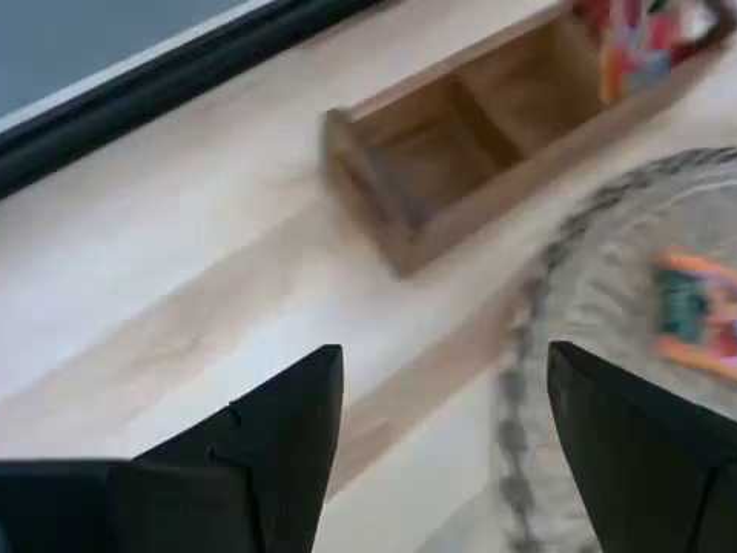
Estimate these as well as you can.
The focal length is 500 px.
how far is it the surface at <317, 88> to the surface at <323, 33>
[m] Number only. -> 0.042
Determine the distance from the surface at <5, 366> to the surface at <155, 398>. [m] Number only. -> 0.071
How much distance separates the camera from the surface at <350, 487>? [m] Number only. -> 0.236
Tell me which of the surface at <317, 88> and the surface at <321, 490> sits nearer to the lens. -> surface at <321, 490>
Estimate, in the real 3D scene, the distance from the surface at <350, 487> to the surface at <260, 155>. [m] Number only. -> 0.184
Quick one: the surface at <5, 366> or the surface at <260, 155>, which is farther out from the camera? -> surface at <260, 155>
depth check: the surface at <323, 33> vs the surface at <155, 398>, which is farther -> surface at <323, 33>
